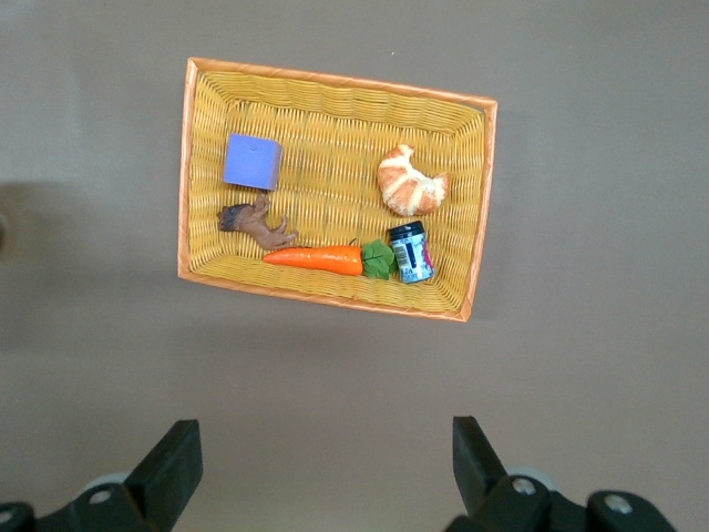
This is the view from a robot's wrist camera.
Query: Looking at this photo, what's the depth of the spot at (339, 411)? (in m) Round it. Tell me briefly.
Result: The distance from the camera to the spot at (339, 411) is 0.65 metres.
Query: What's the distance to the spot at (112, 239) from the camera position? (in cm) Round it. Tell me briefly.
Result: Along the camera's viewing axis, the spot at (112, 239) is 63 centimetres out.
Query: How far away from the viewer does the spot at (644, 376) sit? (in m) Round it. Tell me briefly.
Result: From the viewpoint of this photo, the spot at (644, 376) is 0.63 metres away.
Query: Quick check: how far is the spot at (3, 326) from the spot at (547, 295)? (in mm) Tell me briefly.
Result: The spot at (547, 295) lies at a distance from the spot at (3, 326) of about 819 millimetres.
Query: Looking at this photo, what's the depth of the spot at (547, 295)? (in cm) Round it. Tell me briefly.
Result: From where the picture was taken, the spot at (547, 295) is about 62 centimetres away.
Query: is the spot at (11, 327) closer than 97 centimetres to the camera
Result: yes
